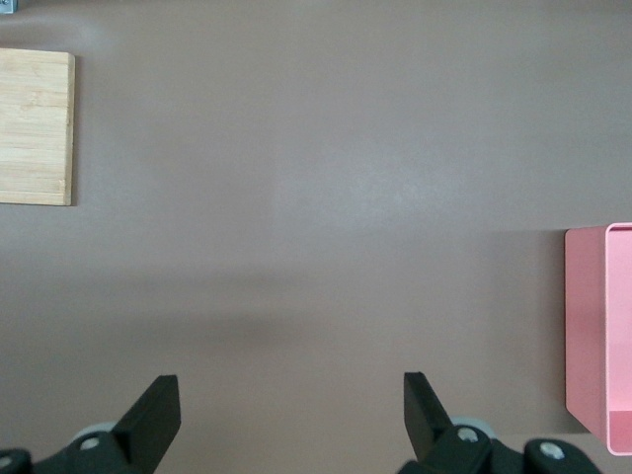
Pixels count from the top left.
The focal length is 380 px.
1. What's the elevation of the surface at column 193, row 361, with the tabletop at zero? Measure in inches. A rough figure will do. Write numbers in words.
zero inches
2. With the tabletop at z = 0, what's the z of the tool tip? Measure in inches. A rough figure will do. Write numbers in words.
eighteen inches
